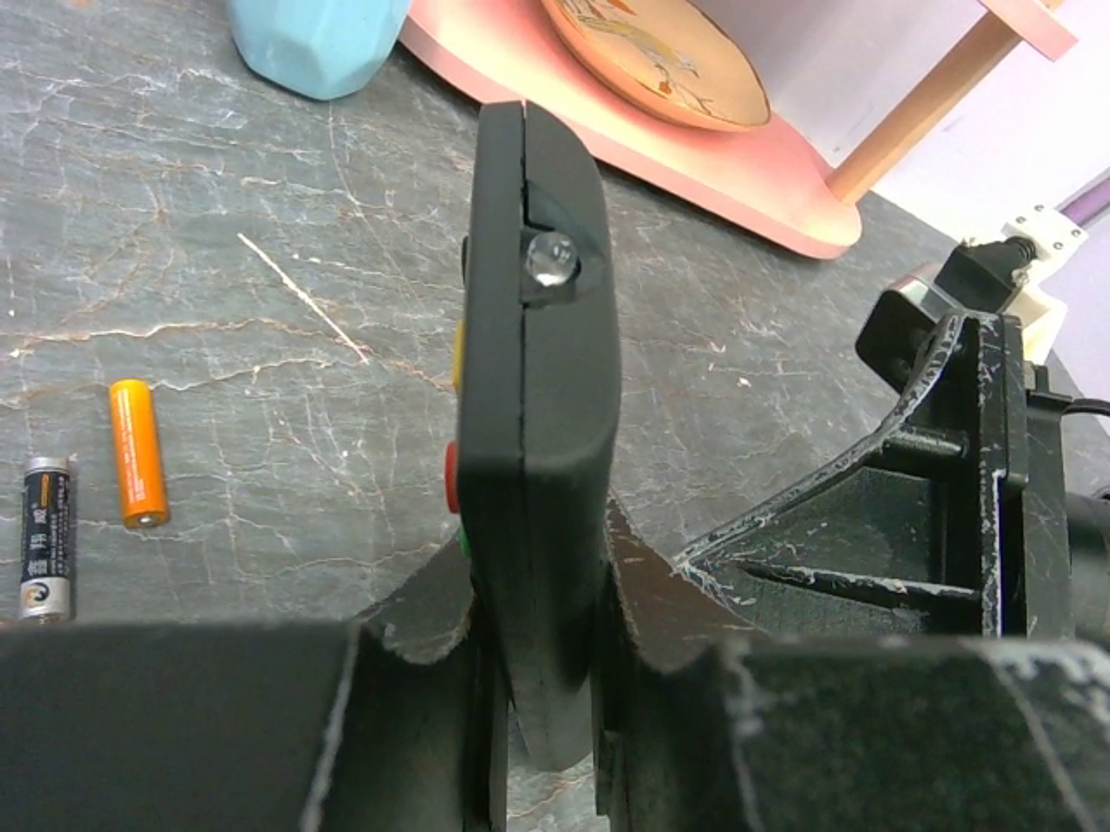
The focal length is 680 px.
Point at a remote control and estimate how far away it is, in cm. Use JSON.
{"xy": [538, 345], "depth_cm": 6.5}
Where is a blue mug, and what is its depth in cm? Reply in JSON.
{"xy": [321, 35], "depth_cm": 28.2}
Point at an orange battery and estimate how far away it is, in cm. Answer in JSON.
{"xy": [137, 451], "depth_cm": 18.4}
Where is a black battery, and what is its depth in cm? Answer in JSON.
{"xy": [45, 538], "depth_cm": 16.2}
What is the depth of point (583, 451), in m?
0.061
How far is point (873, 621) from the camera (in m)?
0.150
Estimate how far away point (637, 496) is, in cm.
28.3
